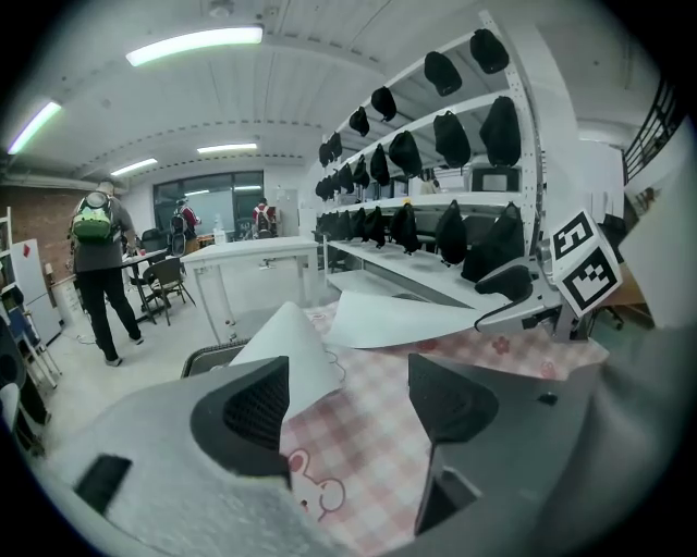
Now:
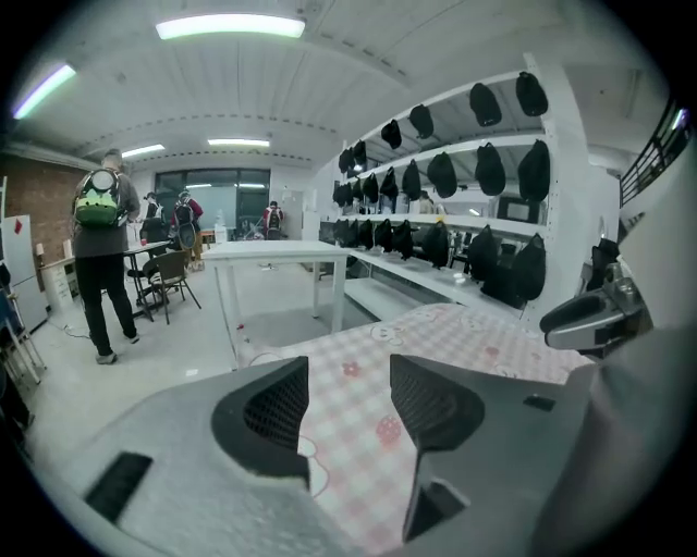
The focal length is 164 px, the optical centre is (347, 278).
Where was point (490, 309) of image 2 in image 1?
[466, 295]
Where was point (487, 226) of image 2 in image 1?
[453, 202]
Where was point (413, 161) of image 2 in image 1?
[379, 145]
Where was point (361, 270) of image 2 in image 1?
[354, 262]
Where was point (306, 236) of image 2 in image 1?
[301, 233]
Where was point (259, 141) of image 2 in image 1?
[247, 145]
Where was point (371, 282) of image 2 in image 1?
[364, 273]
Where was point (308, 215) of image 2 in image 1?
[304, 212]
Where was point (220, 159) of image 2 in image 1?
[213, 165]
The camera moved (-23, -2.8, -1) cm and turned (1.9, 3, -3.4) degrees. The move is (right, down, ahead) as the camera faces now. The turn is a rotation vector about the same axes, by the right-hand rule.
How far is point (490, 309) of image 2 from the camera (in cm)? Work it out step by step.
Match in image 1: (466, 295)
Lens distortion: too large to triangulate
Estimated depth ≈ 66.0 cm
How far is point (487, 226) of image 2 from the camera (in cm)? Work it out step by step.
Match in image 1: (453, 202)
Lens distortion: too large to triangulate
Estimated depth ≈ 61.5 cm
